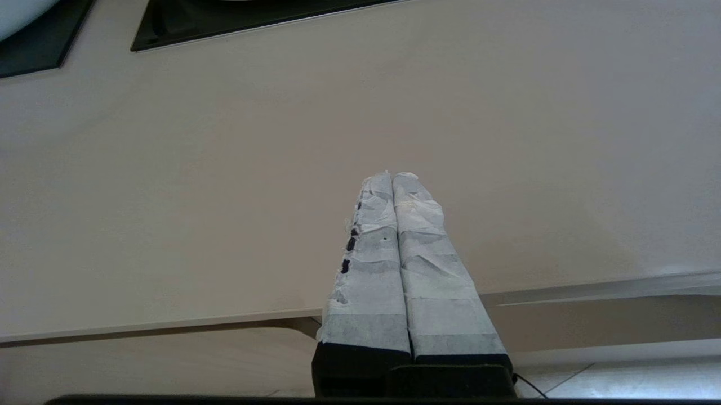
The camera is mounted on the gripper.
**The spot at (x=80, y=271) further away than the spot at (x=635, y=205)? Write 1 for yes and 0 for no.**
1

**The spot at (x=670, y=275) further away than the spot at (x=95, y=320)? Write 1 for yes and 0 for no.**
0

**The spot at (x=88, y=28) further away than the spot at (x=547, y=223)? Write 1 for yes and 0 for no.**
1

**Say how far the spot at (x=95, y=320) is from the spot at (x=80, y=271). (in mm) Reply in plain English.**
I get 43 mm.

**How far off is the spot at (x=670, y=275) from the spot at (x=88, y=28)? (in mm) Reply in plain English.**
Best guess: 596 mm.

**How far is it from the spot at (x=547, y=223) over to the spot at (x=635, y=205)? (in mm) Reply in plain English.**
My estimate is 49 mm.

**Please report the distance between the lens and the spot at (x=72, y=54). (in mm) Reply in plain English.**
I'd say 407 mm.

